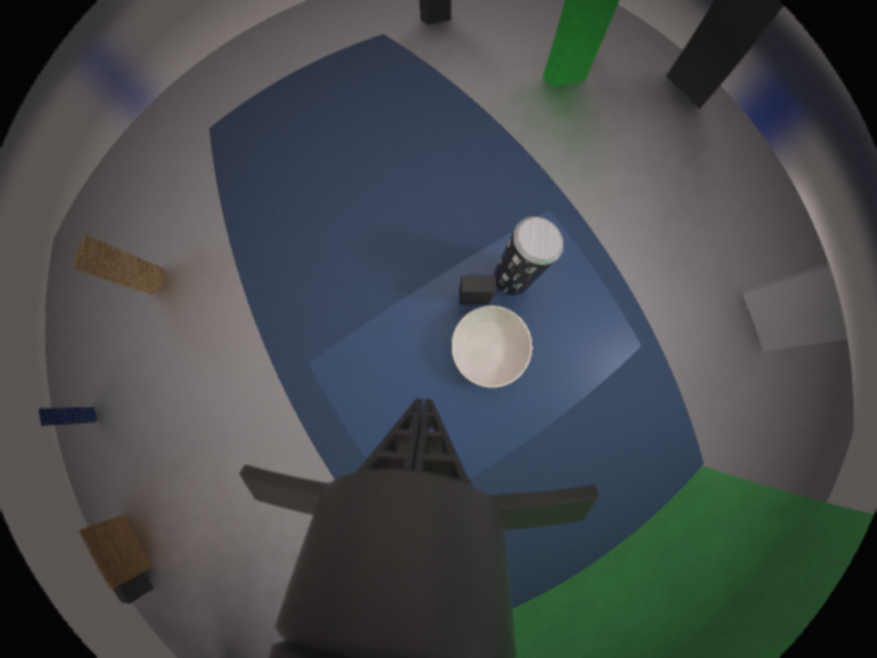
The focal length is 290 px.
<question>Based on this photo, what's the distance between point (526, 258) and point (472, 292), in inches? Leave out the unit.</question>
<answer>3</answer>
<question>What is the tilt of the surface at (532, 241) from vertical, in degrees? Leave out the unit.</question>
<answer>90</answer>
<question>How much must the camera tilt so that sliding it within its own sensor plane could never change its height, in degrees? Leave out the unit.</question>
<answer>8</answer>
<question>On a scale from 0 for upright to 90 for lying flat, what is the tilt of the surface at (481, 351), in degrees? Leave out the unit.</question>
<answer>90</answer>
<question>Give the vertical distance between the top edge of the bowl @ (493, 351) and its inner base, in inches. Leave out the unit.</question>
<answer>1</answer>
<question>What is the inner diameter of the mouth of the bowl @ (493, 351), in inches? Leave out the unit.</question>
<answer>4</answer>
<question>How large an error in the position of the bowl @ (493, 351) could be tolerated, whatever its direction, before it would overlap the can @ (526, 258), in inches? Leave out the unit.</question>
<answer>1</answer>
